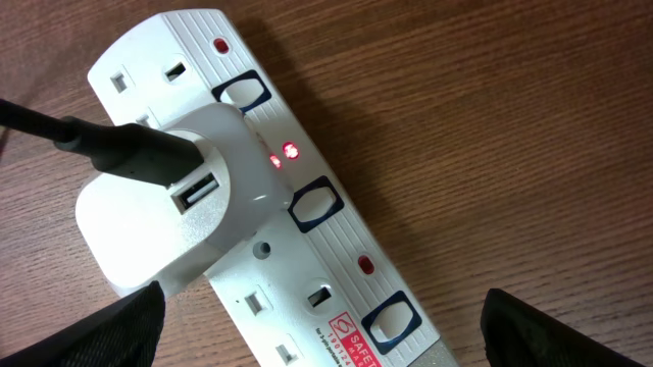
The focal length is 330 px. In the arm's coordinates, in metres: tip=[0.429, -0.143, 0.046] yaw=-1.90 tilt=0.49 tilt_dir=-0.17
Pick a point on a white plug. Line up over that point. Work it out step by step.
White plug: pixel (159, 230)
Where the gripper would land: (330, 278)
Offset right in the picture ~ -0.050 m
Offset up in the picture ~ 0.021 m
Picture right, in the arm's axes = (cos(yaw), sin(yaw)) = (cos(-1.90), sin(-1.90)) = (-0.323, -0.946)
Picture up, in the arm's axes = (-sin(yaw), cos(yaw)) = (0.946, -0.323)
Move = offset right * picture right + offset up * picture up = -0.050 * (-0.323, -0.946) + 0.021 * (0.946, -0.323) = (0.036, 0.041) m
New position = tip + move = (0.429, -0.143) + (0.036, 0.041) = (0.465, -0.102) m
Length of the move = sqrt(0.036**2 + 0.041**2) = 0.055 m
Lined up to begin with (within 0.02 m)? 0.055 >= 0.02, so no
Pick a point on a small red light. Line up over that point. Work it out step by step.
Small red light: pixel (220, 45)
Where the gripper would land: (330, 278)
Offset right in the picture ~ -0.048 m
Offset up in the picture ~ 0.096 m
Picture right, in the arm's axes = (cos(yaw), sin(yaw)) = (cos(-1.90), sin(-1.90)) = (-0.323, -0.946)
Picture up, in the arm's axes = (-sin(yaw), cos(yaw)) = (0.946, -0.323)
Move = offset right * picture right + offset up * picture up = -0.048 * (-0.323, -0.946) + 0.096 * (0.946, -0.323) = (0.106, 0.014) m
New position = tip + move = (0.429, -0.143) + (0.106, 0.014) = (0.535, -0.129) m
Length of the move = sqrt(0.106**2 + 0.014**2) = 0.107 m
Lined up to begin with (within 0.02 m)? 0.107 >= 0.02, so no
